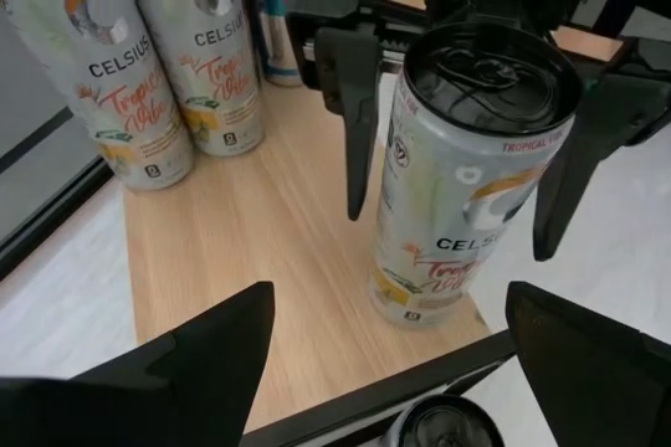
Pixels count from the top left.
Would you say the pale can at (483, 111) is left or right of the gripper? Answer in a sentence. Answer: With respect to the fingers, the pale can at (483, 111) is located on the right.
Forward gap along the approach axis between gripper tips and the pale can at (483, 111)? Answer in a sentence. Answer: In the gripper's forward direction, the gap from the tips to the pale can at (483, 111) measures 0.023 meters.
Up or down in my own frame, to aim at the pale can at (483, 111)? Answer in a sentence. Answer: In this camera frame, the fingers aim at the pale can at (483, 111) once they move up.
